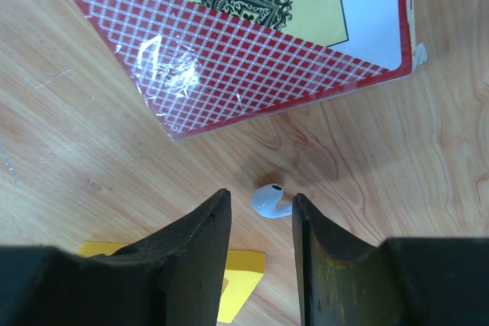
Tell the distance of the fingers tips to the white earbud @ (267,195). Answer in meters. 0.004
